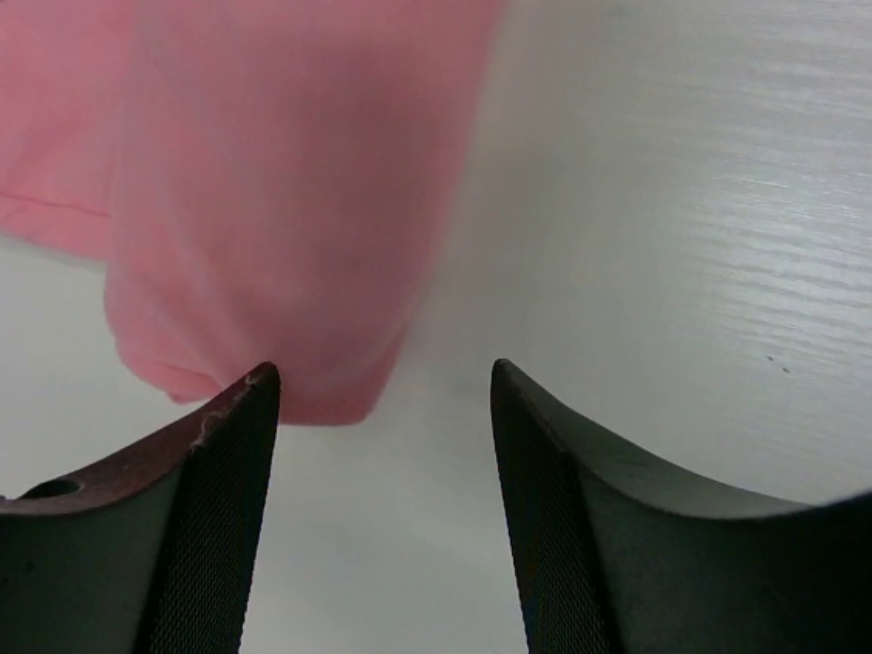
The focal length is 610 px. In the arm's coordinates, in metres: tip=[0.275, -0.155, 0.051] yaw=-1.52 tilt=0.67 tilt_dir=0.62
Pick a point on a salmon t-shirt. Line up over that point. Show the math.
Salmon t-shirt: pixel (271, 158)
Spot straight below the gripper: (436, 317)
Gap right in the image ≈ -0.023 m
Gap up in the image ≈ 0.052 m
Image right, in the arm's axes = (cos(yaw), sin(yaw)) = (cos(-1.52), sin(-1.52)) = (0.051, -0.999)
Image up, in the arm's axes = (-sin(yaw), cos(yaw)) = (0.999, 0.051)
Move = gap right × image right + gap up × image up = -0.023 × (0.051, -0.999) + 0.052 × (0.999, 0.051) = (0.051, 0.026) m
Target = tip + move = (0.275, -0.155) + (0.051, 0.026) = (0.326, -0.129) m
Length of the move = √(0.051² + 0.026²) = 0.057 m
Already lined up (within 0.02 m)? 0.057 ≥ 0.02, so no
